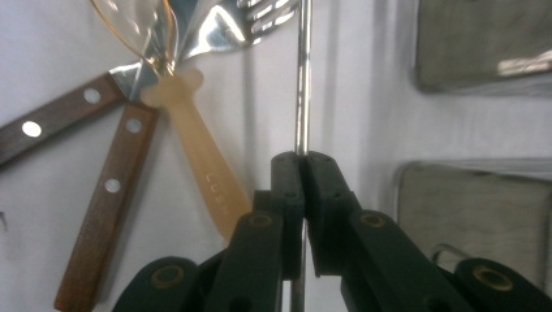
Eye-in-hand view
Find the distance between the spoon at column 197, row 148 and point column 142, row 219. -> Around 47 mm, point to point.
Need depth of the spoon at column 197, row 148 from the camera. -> 122 mm from the camera.
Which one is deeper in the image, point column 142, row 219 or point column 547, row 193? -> The more distant is point column 142, row 219.
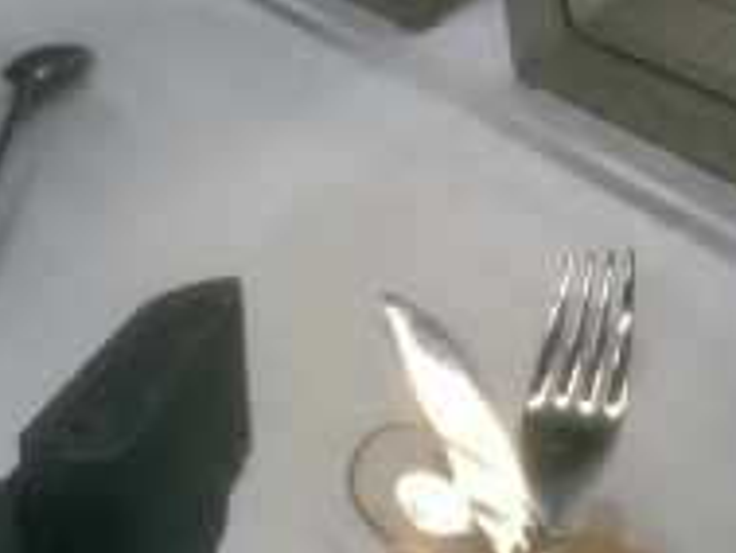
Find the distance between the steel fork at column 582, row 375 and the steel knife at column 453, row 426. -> Around 36 mm, point to point.
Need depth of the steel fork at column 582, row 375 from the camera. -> 217 mm from the camera.
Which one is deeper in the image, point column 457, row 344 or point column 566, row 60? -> The more distant is point column 566, row 60.
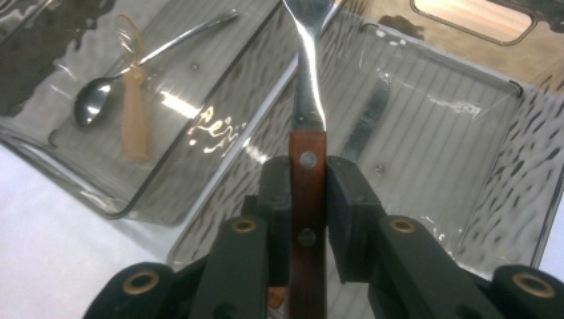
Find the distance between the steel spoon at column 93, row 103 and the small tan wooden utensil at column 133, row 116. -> Around 51 mm, point to point.
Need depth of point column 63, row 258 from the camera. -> 224 mm from the camera.
